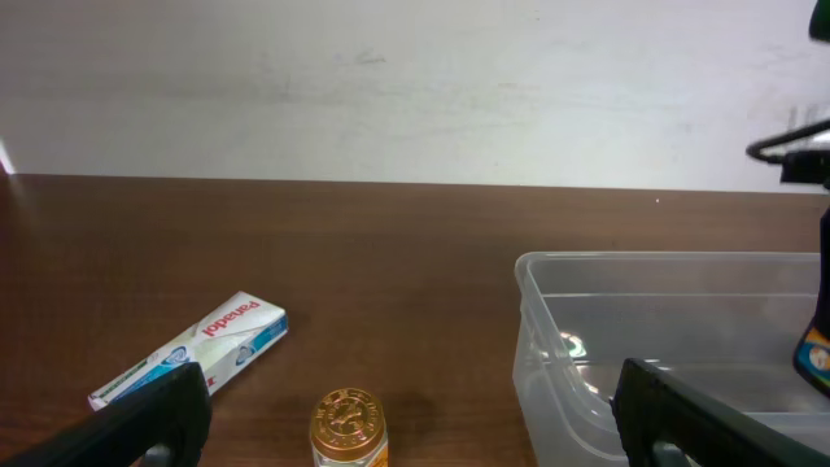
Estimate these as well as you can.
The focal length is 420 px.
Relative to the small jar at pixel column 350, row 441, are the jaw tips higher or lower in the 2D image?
The jaw tips are higher in the 2D image.
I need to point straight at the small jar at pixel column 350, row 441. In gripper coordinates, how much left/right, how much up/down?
Go 0.033 meters left and 0.117 meters down.
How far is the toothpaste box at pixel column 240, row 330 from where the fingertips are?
I'd put it at 0.255 meters.
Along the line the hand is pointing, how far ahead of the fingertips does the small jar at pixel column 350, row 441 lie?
Still 0.075 meters.
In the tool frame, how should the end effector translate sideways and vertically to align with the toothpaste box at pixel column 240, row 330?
It's 0.131 meters left and 0.129 meters down.
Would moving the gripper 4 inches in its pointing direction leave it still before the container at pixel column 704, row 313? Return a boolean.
True
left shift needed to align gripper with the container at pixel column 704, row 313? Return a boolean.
False
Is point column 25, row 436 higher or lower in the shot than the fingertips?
In the shot, point column 25, row 436 appears lower than the fingertips.
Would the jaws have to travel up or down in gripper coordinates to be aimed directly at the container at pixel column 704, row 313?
Go down.
